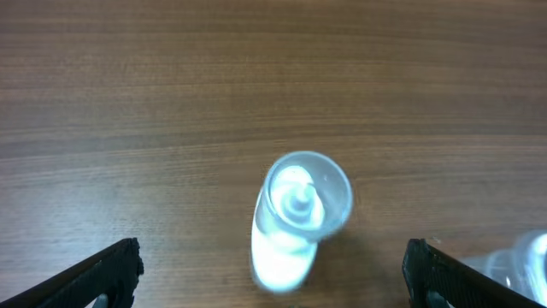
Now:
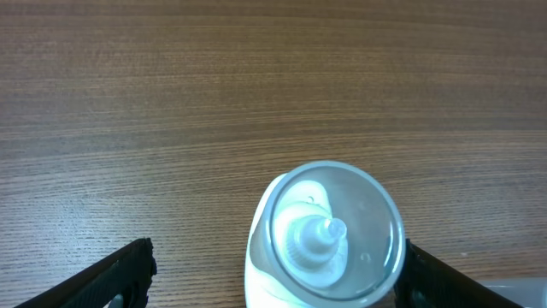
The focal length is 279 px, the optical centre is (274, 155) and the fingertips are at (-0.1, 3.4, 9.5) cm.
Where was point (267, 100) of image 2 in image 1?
[270, 107]
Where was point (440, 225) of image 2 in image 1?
[419, 215]
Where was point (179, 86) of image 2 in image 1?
[195, 94]
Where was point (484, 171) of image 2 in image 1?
[459, 170]
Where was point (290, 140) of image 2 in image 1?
[289, 141]
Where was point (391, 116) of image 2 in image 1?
[379, 122]
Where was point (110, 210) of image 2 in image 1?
[139, 198]
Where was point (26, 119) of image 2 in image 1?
[69, 121]
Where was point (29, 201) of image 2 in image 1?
[73, 189]
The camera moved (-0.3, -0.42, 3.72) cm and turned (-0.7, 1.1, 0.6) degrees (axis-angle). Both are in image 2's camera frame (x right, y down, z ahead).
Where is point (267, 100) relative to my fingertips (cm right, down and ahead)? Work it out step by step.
Same point in image 1: (270, 107)
Lens distortion: small
Corrected for the turn = (270, 107) rotated by (0.7, -1.1, -0.6) degrees = (264, 104)
Disparity in y = 104 - 100 = 4 px, too small to triangulate
Depth by eye ≈ 24.1 cm
Right of the camera = (x - centre x) · depth / focal length = (267 - 274) · 24.1 / 279 = -0.6 cm
Down from the camera = (y - centre y) · depth / focal length = (100 - 155) · 24.1 / 279 = -4.8 cm
From the fingertips = (right, down, depth) - fingertips = (-0.6, -4.8, 24.1) - (-0.1, 3.4, 9.5) = (-0.5, -8.2, 14.6) cm
Between the fingers? no
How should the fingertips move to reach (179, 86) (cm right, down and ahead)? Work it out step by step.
Same point in image 1: (195, 94)
Lens distortion: small
Corrected for the turn = (195, 94) rotated by (0.7, -1.1, -0.6) degrees = (188, 91)
Disparity in x = 188 - 179 = 9 px, too small to triangulate
Depth by eye ≈ 23.8 cm
Right of the camera = (x - centre x) · depth / focal length = (179 - 274) · 23.8 / 279 = -8.1 cm
Down from the camera = (y - centre y) · depth / focal length = (86 - 155) · 23.8 / 279 = -5.9 cm
From the fingertips = (right, down, depth) - fingertips = (-8.1, -5.9, 23.8) - (-0.1, 3.4, 9.5) = (-8.0, -9.3, 14.3) cm
Between the fingers? no
